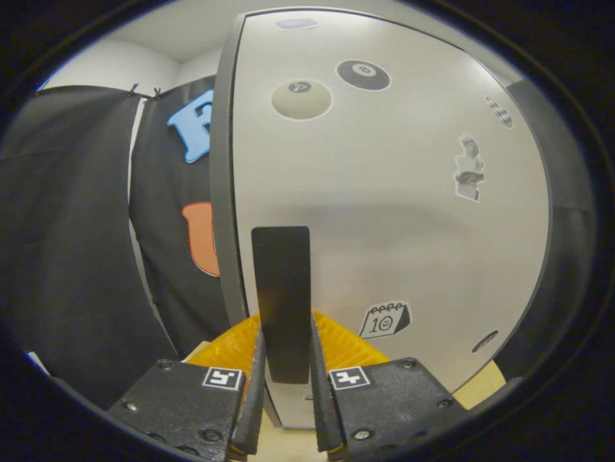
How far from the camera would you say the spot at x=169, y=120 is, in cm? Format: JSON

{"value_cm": 67.6}

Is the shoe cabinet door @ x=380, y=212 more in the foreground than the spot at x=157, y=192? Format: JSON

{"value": true}

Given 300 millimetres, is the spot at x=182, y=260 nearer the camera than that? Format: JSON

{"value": false}

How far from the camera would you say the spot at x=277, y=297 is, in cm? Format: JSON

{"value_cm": 11.3}

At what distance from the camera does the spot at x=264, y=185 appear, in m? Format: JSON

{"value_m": 0.144}

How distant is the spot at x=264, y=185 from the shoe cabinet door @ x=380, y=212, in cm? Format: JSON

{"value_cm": 8.5}

